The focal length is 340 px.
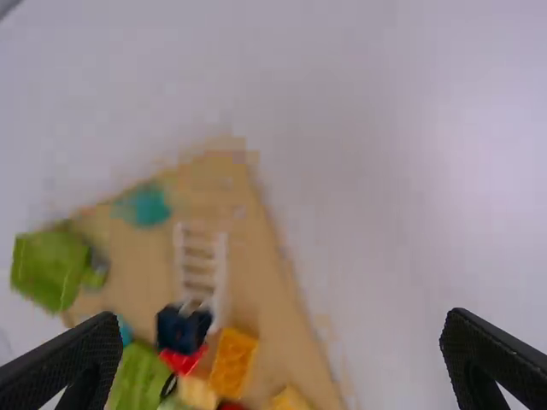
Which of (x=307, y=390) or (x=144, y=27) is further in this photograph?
(x=307, y=390)

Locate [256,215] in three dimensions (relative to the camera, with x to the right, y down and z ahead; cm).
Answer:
(-2.0, 0.6, 27.6)

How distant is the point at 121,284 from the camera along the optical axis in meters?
0.338

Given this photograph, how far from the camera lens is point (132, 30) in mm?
274

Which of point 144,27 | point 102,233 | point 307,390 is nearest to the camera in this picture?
point 144,27

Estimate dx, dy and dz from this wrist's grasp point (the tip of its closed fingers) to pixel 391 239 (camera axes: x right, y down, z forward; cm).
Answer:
(8.3, -1.1, 15.5)

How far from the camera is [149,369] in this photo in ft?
1.077

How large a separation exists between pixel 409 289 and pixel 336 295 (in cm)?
5.7

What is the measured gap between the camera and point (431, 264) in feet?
0.805

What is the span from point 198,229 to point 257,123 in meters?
0.106

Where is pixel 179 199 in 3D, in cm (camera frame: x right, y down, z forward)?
(-8.9, -0.8, 29.3)

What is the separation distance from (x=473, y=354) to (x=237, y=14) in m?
0.257

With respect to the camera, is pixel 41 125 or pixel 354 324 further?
pixel 41 125

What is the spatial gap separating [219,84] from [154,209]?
0.126 metres

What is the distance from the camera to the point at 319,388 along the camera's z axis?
297 millimetres

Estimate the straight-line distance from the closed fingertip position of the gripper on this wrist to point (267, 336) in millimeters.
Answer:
220

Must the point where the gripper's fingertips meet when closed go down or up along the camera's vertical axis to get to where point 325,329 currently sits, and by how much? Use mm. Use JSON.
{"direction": "down", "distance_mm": 69}

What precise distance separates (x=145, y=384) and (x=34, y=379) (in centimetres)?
31.6

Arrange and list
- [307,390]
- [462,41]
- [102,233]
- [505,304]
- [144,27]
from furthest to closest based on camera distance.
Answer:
1. [102,233]
2. [307,390]
3. [144,27]
4. [505,304]
5. [462,41]

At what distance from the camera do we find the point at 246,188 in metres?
0.273

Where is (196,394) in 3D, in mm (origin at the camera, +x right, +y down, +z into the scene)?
(-82, 179, 319)

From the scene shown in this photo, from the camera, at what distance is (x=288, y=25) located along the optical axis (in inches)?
9.34

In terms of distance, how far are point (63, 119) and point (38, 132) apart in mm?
37

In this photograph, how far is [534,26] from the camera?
19.7cm

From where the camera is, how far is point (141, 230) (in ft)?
1.030

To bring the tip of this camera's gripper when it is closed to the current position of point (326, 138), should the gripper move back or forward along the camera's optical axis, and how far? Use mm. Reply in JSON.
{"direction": "forward", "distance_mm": 152}

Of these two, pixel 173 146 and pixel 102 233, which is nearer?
pixel 173 146
